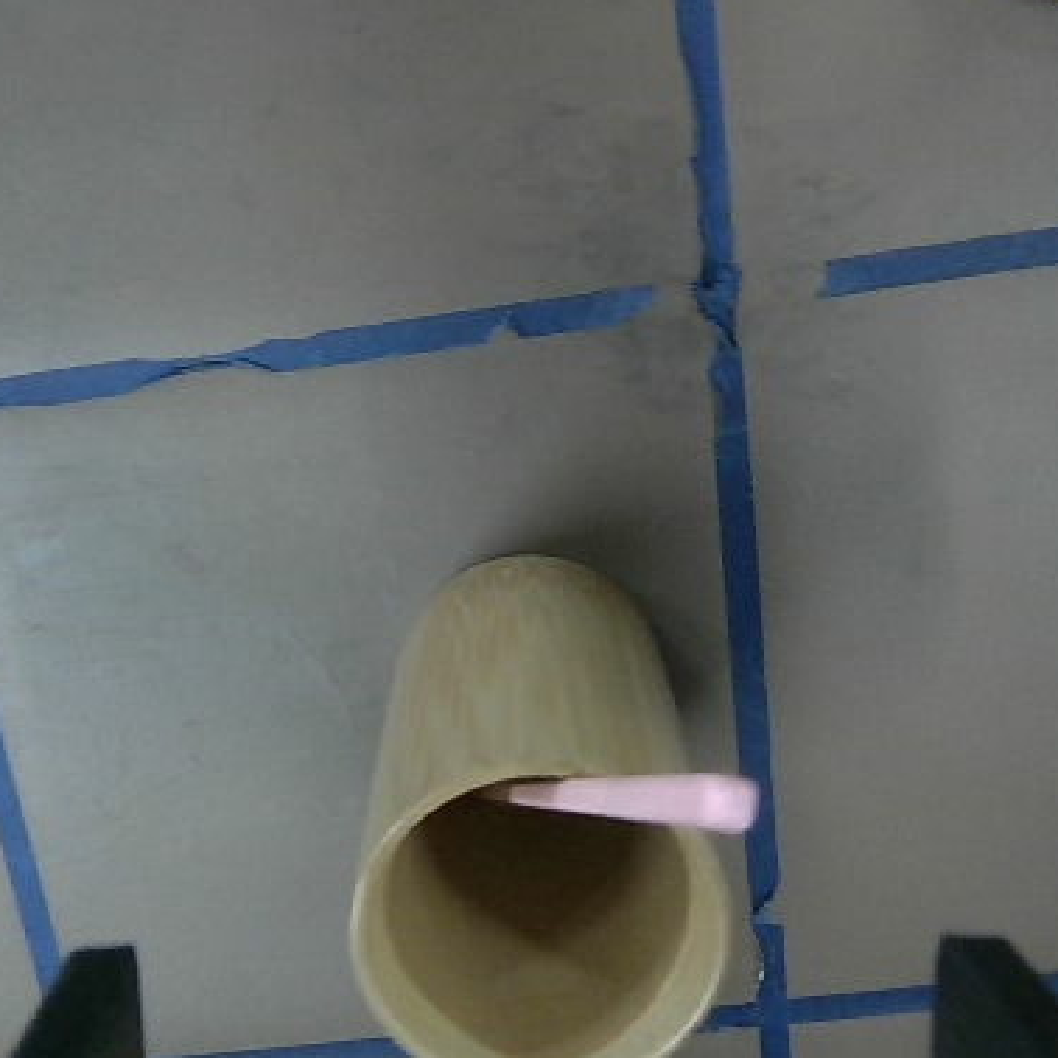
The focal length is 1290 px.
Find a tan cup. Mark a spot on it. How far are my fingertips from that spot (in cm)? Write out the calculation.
Where the fingertips would meet: at (532, 981), depth ≈ 16.0 cm
Tan cup: at (535, 950), depth ≈ 32.8 cm
Ahead = object depth − fingertip depth = 32.8 − 16.0 = 16.8 cm
Right of the fingertips ≈ 1.2 cm
Down from the fingertips ≈ 5.6 cm
Distance = √(ahead² + right² + down²) = √(16.8² + 1.2² + 5.6²) = 17.7 cm
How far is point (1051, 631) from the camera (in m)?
0.383
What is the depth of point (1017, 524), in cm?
37.4
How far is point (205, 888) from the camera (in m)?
0.423
